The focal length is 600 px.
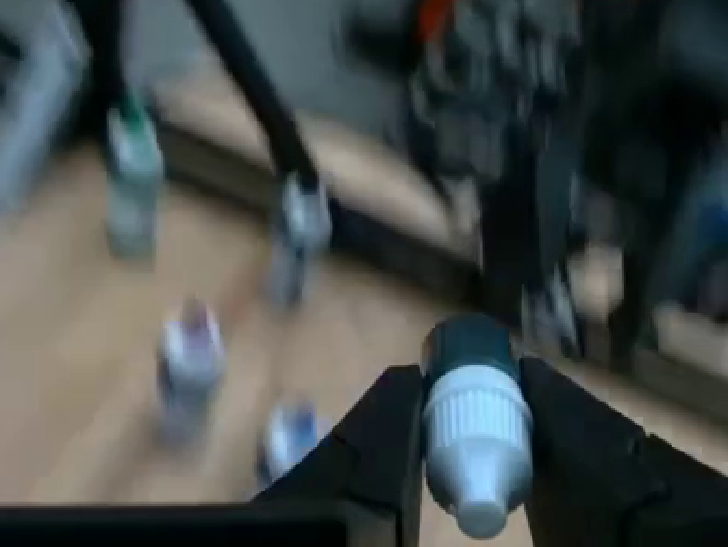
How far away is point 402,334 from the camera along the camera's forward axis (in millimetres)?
473

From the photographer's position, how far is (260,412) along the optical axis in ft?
1.292

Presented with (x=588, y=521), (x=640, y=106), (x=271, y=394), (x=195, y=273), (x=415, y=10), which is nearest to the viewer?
(x=588, y=521)

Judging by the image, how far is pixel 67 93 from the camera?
0.457m

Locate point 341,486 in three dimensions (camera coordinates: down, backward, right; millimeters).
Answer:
(22, -61, -2)

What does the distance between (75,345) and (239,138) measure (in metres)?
0.243

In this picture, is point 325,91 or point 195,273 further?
point 325,91

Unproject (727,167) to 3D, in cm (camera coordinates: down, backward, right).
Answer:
(-4.7, -25.4, 16.2)

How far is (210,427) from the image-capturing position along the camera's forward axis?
37.7 centimetres

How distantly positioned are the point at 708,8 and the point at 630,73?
1.56 inches

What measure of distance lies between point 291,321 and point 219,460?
0.119 meters

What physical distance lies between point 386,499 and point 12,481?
0.338 metres

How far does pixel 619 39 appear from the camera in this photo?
0.285 meters

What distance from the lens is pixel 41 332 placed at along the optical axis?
0.387 meters

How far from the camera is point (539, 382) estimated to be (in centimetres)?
9.1

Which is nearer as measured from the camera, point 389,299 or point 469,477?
point 469,477

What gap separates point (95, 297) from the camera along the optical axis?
41.6 cm

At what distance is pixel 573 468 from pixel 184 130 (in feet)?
1.705

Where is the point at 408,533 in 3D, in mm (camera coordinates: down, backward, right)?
(27, -63, 5)

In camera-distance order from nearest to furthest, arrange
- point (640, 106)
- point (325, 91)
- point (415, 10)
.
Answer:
point (640, 106)
point (325, 91)
point (415, 10)

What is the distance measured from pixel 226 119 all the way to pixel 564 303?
1.140ft

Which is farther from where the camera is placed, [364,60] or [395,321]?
[364,60]

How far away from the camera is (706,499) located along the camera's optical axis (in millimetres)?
56
